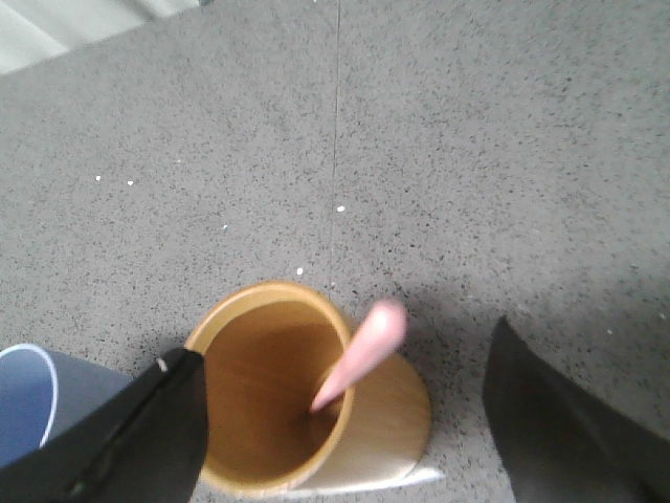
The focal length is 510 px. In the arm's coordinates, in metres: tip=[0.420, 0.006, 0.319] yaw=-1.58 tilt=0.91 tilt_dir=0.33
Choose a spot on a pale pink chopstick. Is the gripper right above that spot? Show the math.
Pale pink chopstick: pixel (358, 354)
Going straight down, the gripper lands at: (494, 456)
Error right in the image ≈ -0.003 m
Error up in the image ≈ 0.010 m
Image right, in the arm's axes = (cos(yaw), sin(yaw)) = (cos(-1.58), sin(-1.58)) = (-0.009, -1.000)
Image up, in the arm's axes = (-sin(yaw), cos(yaw)) = (1.000, -0.009)
Move = error right * image right + error up * image up = -0.003 * (-0.009, -1.000) + 0.010 * (1.000, -0.009) = (0.010, 0.003) m
Goal = tip + move = (0.420, 0.006) + (0.010, 0.003) = (0.430, 0.009) m
Distance to move = sqrt(0.010^2 + 0.003^2) = 0.010 m
Lined up (within 0.02 m)? 0.010 < 0.02, so yes
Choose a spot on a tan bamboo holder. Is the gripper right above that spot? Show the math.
Tan bamboo holder: pixel (283, 393)
Going straight down, the gripper lands at: (494, 456)
Error right in the image ≈ -0.097 m
Error up in the image ≈ 0.031 m
Image right, in the arm's axes = (cos(yaw), sin(yaw)) = (cos(-1.58), sin(-1.58)) = (-0.009, -1.000)
Image up, in the arm's axes = (-sin(yaw), cos(yaw)) = (1.000, -0.009)
Move = error right * image right + error up * image up = -0.097 * (-0.009, -1.000) + 0.031 * (1.000, -0.009) = (0.032, 0.097) m
Goal = tip + move = (0.420, 0.006) + (0.032, 0.097) = (0.452, 0.103) m
Distance to move = sqrt(0.032^2 + 0.097^2) = 0.102 m
Lined up (within 0.02 m)? 0.102 >= 0.02, so no
